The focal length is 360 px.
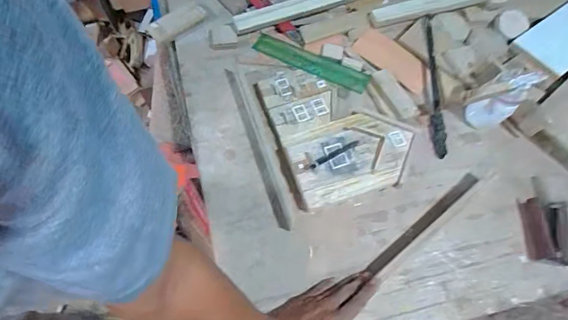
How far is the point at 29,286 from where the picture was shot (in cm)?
50.3

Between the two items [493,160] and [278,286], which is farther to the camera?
[493,160]

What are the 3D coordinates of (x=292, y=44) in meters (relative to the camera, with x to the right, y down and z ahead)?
(0.018, -0.243, 0.761)

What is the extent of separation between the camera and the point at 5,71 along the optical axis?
0.445 ft

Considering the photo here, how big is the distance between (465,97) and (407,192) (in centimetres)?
18.5

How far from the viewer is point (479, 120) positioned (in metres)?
0.682

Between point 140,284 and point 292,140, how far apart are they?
16.63 inches

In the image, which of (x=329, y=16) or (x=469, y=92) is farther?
(x=329, y=16)

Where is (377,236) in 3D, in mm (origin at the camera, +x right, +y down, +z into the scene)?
(155, 127, 618)

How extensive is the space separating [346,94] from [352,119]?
0.058 m

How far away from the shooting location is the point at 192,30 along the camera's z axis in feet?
2.554

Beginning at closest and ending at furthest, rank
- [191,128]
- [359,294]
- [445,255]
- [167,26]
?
[359,294], [445,255], [191,128], [167,26]

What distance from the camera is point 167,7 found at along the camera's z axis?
0.822 m

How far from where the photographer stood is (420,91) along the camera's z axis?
0.721m

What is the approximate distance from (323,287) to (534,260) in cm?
34.7

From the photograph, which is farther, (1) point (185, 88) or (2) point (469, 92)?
(1) point (185, 88)

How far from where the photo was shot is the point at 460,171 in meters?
0.674

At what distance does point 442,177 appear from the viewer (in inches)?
25.95

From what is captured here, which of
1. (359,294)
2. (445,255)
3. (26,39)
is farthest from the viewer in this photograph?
(445,255)

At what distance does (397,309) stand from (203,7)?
0.707 meters

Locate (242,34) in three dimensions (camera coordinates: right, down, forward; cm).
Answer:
(-8.9, -26.8, 76.3)

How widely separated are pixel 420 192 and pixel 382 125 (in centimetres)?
13.4

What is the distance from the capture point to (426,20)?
30.80 inches
